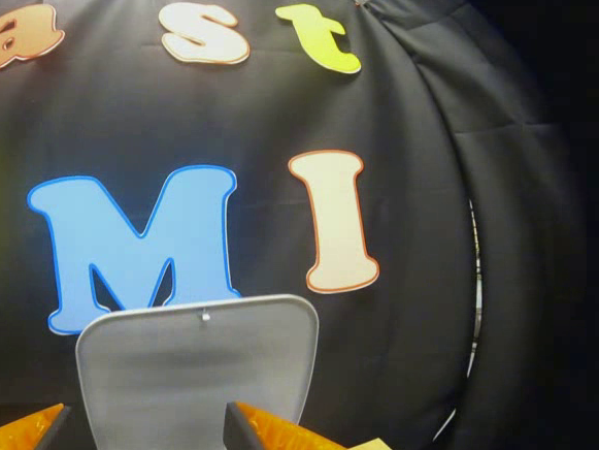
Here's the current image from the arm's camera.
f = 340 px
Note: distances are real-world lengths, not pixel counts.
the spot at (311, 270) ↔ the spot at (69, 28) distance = 77.0 centimeters
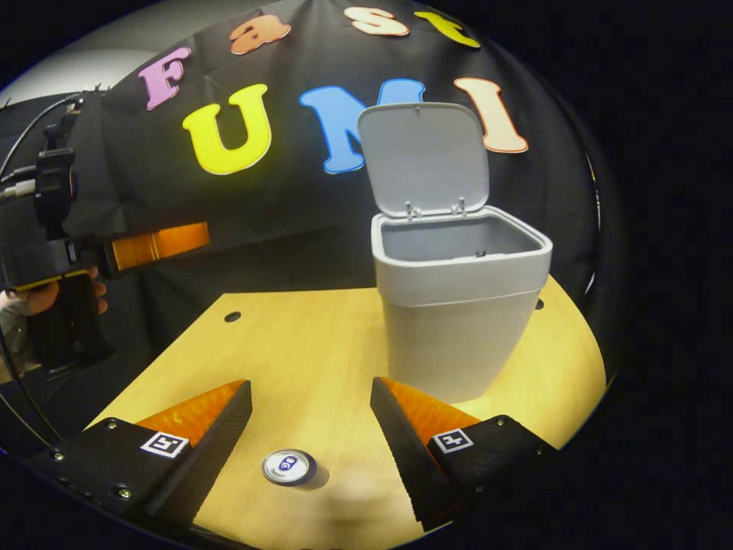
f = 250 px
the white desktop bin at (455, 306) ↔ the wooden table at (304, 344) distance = 36.1 centimeters
